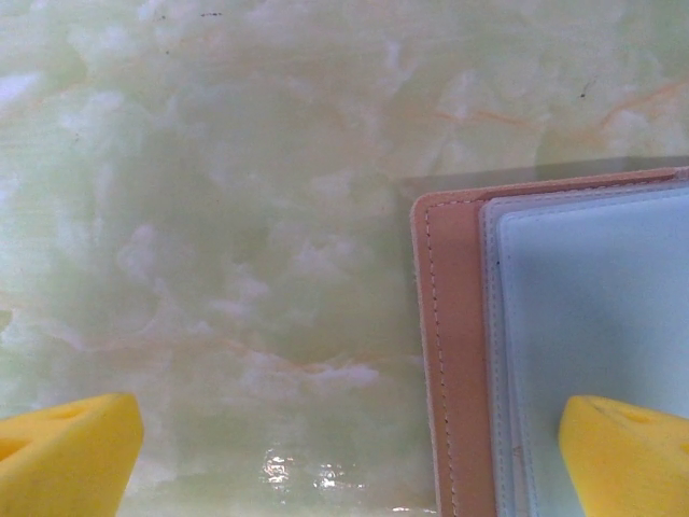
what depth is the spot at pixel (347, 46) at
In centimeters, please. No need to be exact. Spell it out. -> eleven centimetres
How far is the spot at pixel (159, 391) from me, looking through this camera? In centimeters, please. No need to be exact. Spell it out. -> eleven centimetres
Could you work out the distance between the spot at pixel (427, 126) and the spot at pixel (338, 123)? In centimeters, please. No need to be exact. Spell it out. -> two centimetres
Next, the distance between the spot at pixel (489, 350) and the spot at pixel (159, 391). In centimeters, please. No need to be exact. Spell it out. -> nine centimetres
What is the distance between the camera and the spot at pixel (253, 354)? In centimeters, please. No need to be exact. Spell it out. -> eleven centimetres
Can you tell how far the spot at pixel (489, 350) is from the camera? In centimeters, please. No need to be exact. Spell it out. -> ten centimetres
